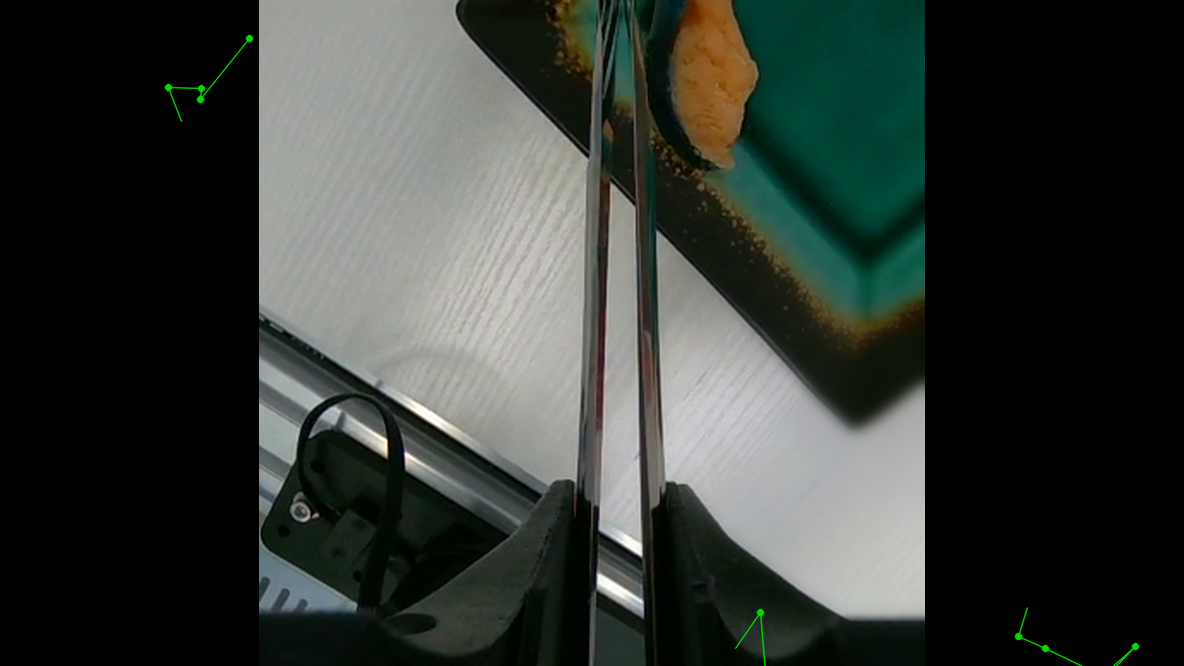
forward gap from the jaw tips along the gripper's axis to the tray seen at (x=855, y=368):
3.7 in
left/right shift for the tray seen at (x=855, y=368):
3.3 in right
